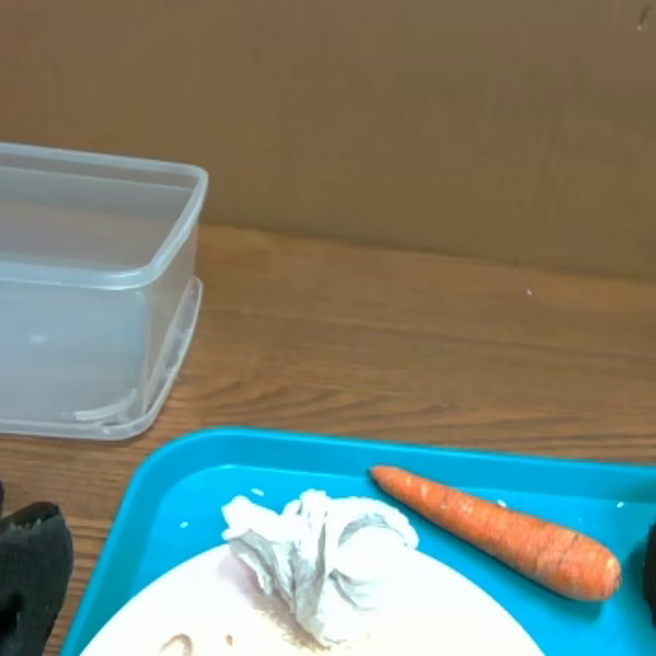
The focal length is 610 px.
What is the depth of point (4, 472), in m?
0.302
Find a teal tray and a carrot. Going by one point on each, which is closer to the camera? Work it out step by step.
Teal tray: at (220, 463), depth: about 32.2 cm
Carrot: at (554, 554), depth: about 27.5 cm
Comparison: 27.5 < 32.2
Answer: carrot
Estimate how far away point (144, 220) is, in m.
0.428
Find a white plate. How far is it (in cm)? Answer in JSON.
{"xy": [203, 603], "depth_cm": 24.7}
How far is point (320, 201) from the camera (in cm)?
60.0
